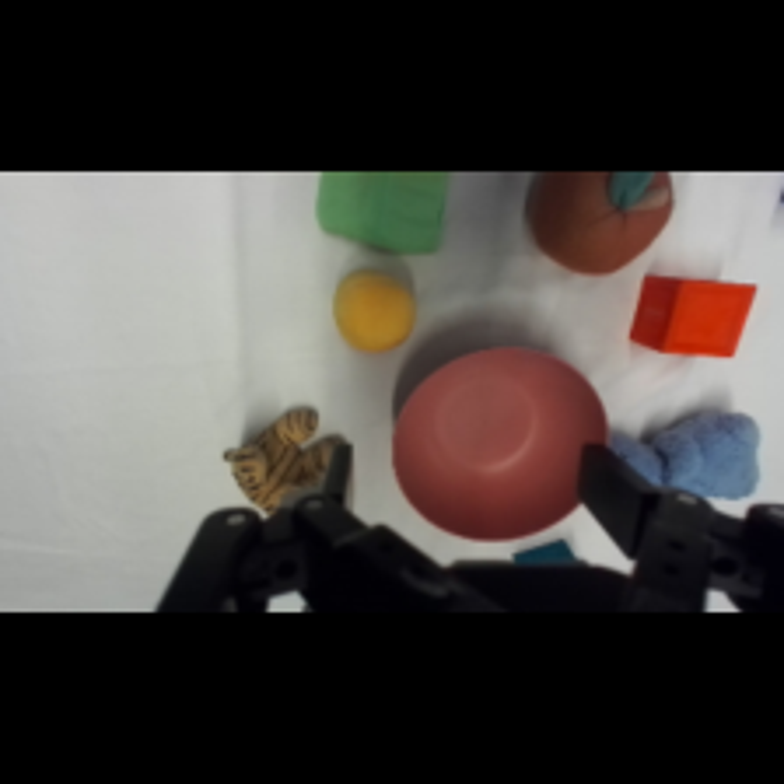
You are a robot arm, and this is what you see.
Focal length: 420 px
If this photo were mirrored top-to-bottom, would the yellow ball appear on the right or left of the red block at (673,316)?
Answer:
Left
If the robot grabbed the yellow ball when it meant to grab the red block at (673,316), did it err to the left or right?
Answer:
Left
